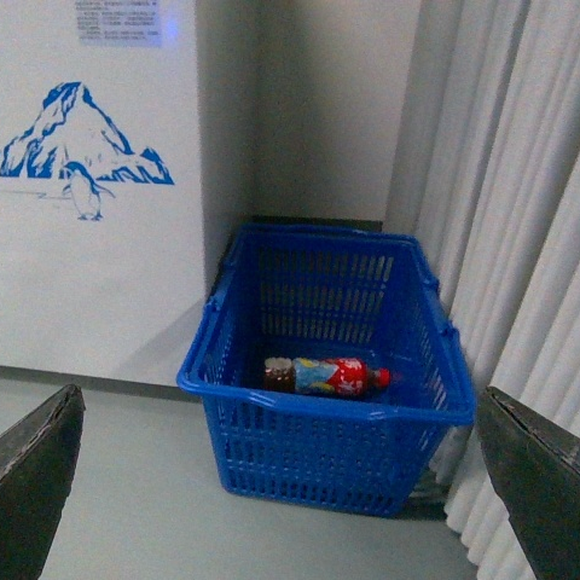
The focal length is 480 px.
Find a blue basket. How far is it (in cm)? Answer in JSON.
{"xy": [332, 464], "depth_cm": 63.8}
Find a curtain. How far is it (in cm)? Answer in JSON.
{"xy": [526, 181], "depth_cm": 47.1}
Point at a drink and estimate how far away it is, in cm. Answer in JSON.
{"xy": [323, 376], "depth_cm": 84.1}
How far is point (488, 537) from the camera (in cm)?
57.0
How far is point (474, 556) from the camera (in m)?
0.60
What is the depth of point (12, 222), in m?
0.69
